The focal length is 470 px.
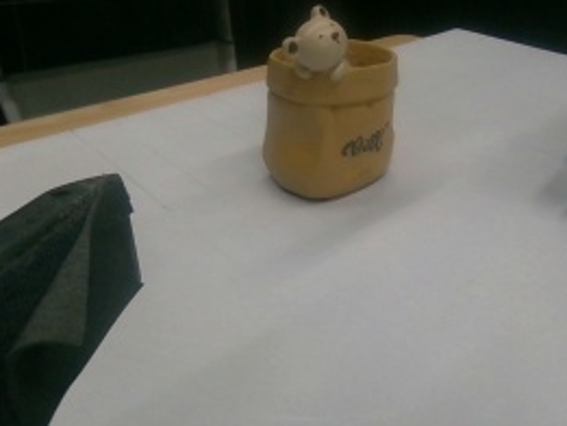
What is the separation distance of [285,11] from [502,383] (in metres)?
1.999

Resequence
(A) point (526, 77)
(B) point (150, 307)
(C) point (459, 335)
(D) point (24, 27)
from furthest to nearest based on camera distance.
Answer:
(D) point (24, 27) → (A) point (526, 77) → (B) point (150, 307) → (C) point (459, 335)

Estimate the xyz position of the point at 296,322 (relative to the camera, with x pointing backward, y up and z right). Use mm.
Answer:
(-205, -48, 6)

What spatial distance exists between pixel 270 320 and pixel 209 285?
0.038 meters

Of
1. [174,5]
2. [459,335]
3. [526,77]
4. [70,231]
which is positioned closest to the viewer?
[70,231]

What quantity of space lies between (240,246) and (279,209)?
0.040 metres

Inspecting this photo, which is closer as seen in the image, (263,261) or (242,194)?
(263,261)

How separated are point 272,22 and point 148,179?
178.3 centimetres

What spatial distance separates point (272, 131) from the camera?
0.285 m

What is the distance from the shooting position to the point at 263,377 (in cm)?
18.2

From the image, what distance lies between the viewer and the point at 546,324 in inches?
7.57

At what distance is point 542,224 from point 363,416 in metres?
0.163

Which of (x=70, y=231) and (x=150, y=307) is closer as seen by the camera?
(x=70, y=231)

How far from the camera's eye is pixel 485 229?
0.254m

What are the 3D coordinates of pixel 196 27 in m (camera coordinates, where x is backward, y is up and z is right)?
(-1.837, 0.696, -0.317)

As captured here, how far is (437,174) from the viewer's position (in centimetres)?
30.8

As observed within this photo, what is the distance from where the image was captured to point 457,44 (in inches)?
23.56

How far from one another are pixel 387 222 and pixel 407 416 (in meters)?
0.123

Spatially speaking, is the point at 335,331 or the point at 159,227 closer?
the point at 335,331

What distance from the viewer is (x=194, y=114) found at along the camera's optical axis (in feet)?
1.364

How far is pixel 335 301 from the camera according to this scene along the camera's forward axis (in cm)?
21.4

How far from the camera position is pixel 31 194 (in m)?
0.313

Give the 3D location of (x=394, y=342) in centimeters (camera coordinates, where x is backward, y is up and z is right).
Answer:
(-19.1, -5.4, 4.6)
